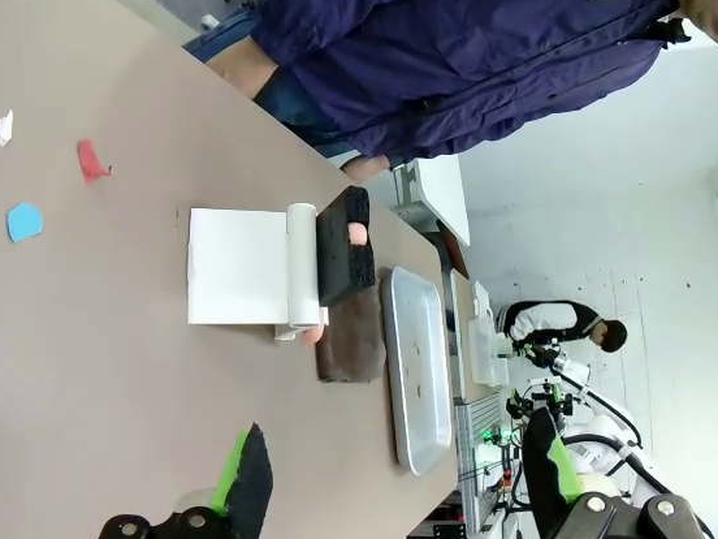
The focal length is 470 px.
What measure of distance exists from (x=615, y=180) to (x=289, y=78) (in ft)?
11.59

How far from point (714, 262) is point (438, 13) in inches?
144.30

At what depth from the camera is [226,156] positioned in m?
0.46

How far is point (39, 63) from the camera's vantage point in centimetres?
25.9

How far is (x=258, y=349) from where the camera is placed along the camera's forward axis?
457 millimetres

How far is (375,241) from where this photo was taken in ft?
2.64

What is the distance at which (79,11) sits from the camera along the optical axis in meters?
0.29

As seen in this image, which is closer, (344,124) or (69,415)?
(69,415)

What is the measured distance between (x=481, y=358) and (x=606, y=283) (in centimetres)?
184.8

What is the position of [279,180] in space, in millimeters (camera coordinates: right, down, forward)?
(-94, -106, 547)

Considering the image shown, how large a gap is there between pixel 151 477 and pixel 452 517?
7.004ft

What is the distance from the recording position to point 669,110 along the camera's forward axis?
8.359ft

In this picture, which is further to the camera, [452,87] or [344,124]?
[344,124]

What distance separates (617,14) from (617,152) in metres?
3.03

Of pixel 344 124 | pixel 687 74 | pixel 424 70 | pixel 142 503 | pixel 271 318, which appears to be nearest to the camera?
pixel 142 503

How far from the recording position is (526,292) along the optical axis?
147.48 inches

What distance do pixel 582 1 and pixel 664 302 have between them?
3.44 meters

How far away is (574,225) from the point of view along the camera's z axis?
11.944 feet

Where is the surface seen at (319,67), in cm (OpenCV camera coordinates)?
(-5.7, -29.4, 64.4)

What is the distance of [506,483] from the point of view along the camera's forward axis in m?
2.36

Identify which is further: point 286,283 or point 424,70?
point 424,70

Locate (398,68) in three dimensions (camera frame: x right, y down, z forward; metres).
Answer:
(0.056, -0.284, 0.626)

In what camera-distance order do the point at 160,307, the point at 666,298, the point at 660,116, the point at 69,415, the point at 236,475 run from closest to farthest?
the point at 236,475 < the point at 69,415 < the point at 160,307 < the point at 660,116 < the point at 666,298
